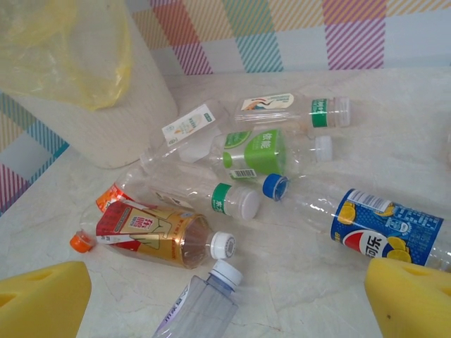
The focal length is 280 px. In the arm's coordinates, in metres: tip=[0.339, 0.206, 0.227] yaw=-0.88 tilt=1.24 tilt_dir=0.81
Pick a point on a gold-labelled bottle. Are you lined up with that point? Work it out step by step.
Gold-labelled bottle: at (158, 236)
Where the gripper would land if it went straight down: below the image
Gap right in the image ≈ -0.134 m
Gap up in the image ≈ 0.124 m
Image right, in the arm's axes = (cos(yaw), sin(yaw)) = (cos(-0.88), sin(-0.88)) = (0.637, -0.771)
Image up, in the arm's axes = (-sin(yaw), cos(yaw)) = (0.771, 0.637)
Move = gap right · image right + gap up · image up = -0.134 · (0.637, -0.771) + 0.124 · (0.771, 0.637) = (0.010, 0.182) m
New position = tip + move = (0.339, 0.206) + (0.010, 0.182) = (0.349, 0.388) m
Distance to move = √(0.010² + 0.182²) = 0.182 m
Lined up (within 0.02 m)? 0.182 ≥ 0.02, so no
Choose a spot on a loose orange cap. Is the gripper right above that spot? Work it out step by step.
Loose orange cap: at (81, 243)
Where the gripper would land if it went straight down: below the image
Gap right in the image ≈ -0.293 m
Gap up in the image ≈ 0.165 m
Image right, in the arm's axes = (cos(yaw), sin(yaw)) = (cos(-0.88), sin(-0.88)) = (0.637, -0.771)
Image up, in the arm's axes = (-sin(yaw), cos(yaw)) = (0.771, 0.637)
Move = gap right · image right + gap up · image up = -0.293 · (0.637, -0.771) + 0.165 · (0.771, 0.637) = (-0.059, 0.331) m
New position = tip + move = (0.339, 0.206) + (-0.059, 0.331) = (0.280, 0.537) m
Distance to move = √((-0.059)² + 0.331²) = 0.336 m
Lined up (within 0.02 m)? 0.336 ≥ 0.02, so no
